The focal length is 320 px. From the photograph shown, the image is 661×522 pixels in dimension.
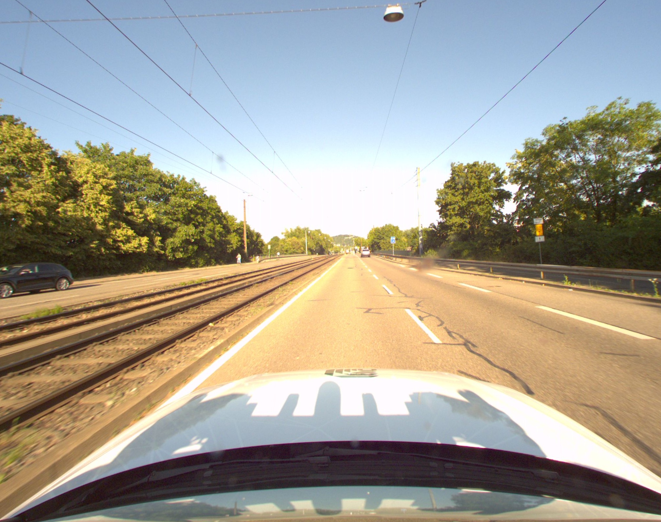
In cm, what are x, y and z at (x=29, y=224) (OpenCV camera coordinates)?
(-1964, -238, 2181)

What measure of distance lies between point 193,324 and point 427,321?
512cm

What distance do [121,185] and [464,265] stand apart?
3526cm

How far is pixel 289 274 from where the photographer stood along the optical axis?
847 inches

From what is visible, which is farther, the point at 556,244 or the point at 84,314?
the point at 556,244

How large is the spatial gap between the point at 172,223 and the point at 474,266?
1328 inches

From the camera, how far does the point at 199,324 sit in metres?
6.55

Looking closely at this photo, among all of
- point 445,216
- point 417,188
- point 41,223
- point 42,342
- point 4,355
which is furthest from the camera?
point 417,188

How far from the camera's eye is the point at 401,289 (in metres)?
12.2

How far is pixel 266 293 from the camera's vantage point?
11.5 m

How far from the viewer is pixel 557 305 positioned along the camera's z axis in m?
7.84

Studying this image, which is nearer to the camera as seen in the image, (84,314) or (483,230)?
(84,314)

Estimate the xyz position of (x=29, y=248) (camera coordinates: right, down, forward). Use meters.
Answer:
(-21.95, -0.98, 24.43)

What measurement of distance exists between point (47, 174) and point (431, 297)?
28966mm

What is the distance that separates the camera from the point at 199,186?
149 ft

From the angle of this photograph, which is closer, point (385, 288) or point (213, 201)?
point (385, 288)

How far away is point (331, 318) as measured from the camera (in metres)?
7.33

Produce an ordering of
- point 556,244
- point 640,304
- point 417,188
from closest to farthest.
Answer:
point 640,304
point 556,244
point 417,188

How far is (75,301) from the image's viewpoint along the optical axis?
12466 millimetres

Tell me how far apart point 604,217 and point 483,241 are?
773 centimetres

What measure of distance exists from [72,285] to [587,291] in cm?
2506

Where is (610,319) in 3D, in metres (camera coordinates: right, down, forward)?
(5.80, 1.19, 6.31)

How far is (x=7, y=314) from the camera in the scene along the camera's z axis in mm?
10062
